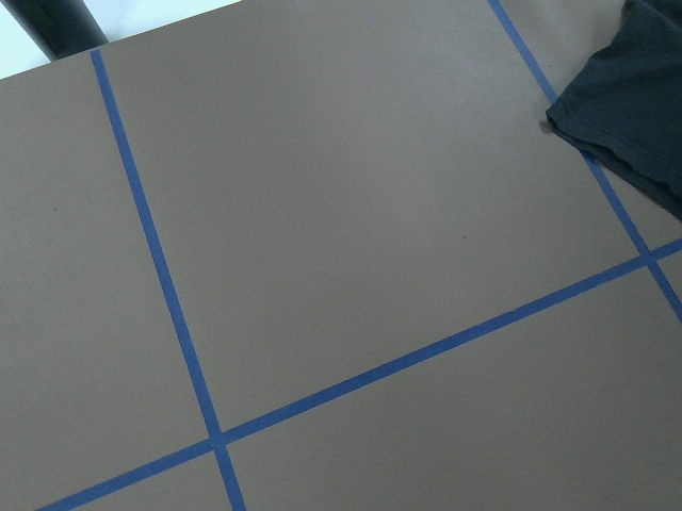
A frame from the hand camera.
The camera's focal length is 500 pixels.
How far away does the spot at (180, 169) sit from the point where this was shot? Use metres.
0.462 m
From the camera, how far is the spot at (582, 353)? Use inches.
16.5 in
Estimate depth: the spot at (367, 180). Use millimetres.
460 mm
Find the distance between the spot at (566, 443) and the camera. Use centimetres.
39.9 cm
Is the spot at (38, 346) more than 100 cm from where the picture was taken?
nope
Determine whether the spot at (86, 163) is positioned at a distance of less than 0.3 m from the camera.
nope
